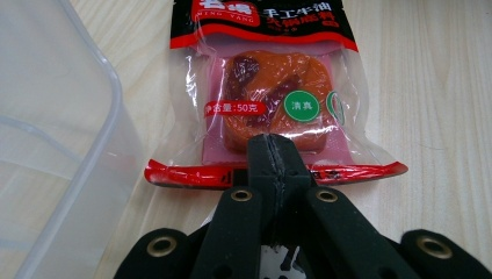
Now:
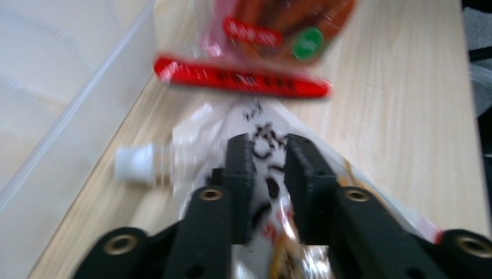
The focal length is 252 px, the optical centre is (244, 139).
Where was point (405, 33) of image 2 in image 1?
[459, 60]
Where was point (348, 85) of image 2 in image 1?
[397, 149]
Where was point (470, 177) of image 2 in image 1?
out of view
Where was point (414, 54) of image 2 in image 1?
[478, 89]
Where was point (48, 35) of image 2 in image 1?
[12, 129]
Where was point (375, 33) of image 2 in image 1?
[419, 66]
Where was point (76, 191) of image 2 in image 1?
out of view
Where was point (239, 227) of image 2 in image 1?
on the gripper
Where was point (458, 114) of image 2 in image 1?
out of view
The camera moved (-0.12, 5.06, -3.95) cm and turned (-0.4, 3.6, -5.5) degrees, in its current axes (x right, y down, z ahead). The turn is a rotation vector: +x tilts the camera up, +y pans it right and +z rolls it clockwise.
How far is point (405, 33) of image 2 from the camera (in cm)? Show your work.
In image 1: (459, 60)
Lens distortion: small
With the camera's turn undone = (459, 60) rotated by (0.4, -3.6, 5.5) degrees = (440, 81)
Disparity in y = 81 - 33 = 48 px
Pixels from centre = 81 - 139 = -58 px
Depth = (focal length · move down - pixels from centre · move ahead) / disparity = (252 · 5.06 - (-58) · (-3.95)) / 48 = (1275.12 - 229.1) / 48 = 1046.02 / 48 = 21.8 cm
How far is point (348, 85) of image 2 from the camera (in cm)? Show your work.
In image 1: (397, 149)
Lens distortion: small
With the camera's turn undone = (397, 149) rotated by (0.4, -3.6, 5.5) degrees = (375, 160)
Disparity in y = 160 - 85 = 75 px
Pixels from centre = 160 - 139 = 21 px
Depth = (focal length · move down - pixels from centre · move ahead) / disparity = (252 · 5.06 - 21 · (-3.95)) / 75 = (1275.12 - (-82.95)) / 75 = 1358.07 / 75 = 18.1 cm
